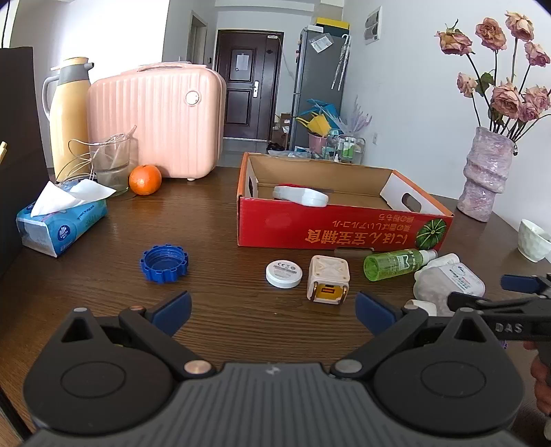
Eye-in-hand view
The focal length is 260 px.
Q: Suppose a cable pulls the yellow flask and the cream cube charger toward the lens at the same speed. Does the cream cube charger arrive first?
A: yes
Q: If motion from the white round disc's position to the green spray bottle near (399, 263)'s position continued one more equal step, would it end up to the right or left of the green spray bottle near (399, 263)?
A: right
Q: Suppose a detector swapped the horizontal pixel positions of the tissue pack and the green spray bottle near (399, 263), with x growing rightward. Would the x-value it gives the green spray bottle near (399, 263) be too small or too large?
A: too small
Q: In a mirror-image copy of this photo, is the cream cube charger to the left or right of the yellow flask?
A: left
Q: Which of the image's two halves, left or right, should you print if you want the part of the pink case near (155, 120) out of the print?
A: right
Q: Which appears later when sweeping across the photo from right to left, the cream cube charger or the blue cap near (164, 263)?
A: the blue cap
